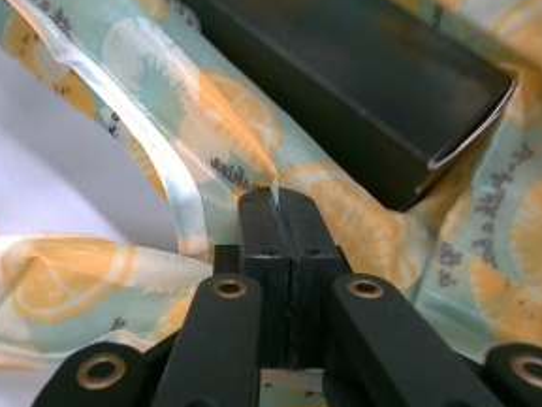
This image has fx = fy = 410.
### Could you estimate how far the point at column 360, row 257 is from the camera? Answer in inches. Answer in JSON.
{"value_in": 3.9}

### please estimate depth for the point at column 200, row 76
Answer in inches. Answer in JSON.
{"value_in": 3.8}

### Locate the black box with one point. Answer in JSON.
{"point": [328, 74]}

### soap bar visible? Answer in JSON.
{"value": false}

